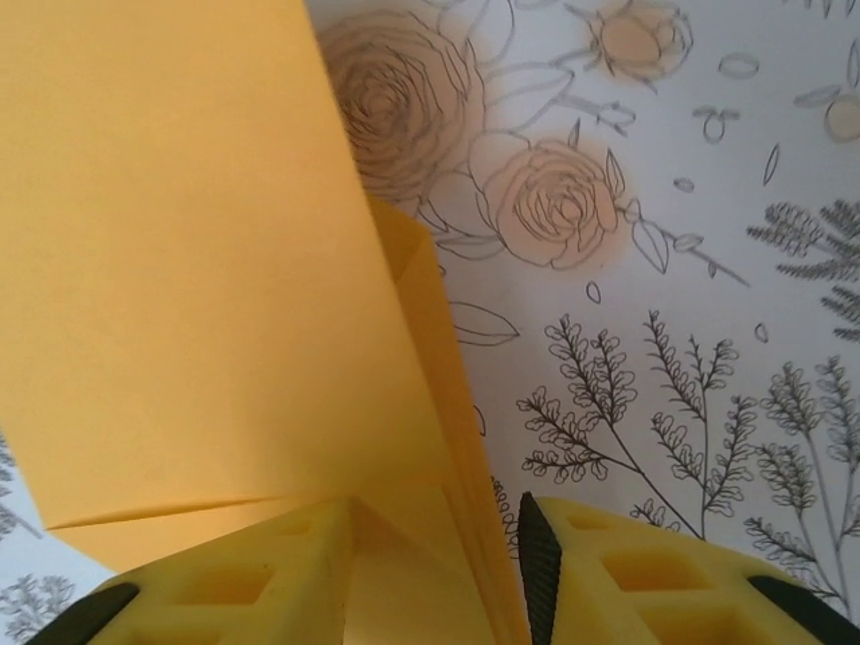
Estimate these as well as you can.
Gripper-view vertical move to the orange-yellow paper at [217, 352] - Up
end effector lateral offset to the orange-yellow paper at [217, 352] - 3.8 cm to the left
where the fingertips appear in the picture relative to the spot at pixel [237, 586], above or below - Above
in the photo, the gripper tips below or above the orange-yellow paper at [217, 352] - Below
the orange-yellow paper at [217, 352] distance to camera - 9.0 cm
